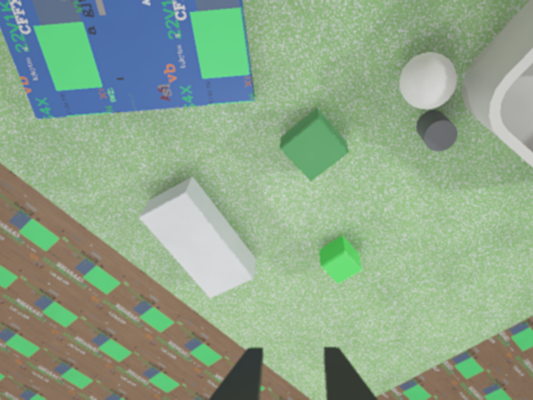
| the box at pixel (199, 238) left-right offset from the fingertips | left by 83 millimeters |
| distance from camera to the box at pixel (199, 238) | 364 millimeters |
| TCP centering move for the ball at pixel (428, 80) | right by 91 millimeters, up by 44 millimeters |
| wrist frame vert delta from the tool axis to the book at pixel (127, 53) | up by 57 millimeters |
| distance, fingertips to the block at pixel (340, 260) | 245 millimeters |
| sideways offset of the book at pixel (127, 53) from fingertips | left by 122 millimeters |
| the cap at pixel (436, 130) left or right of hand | right |
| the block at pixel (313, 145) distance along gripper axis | 211 millimeters |
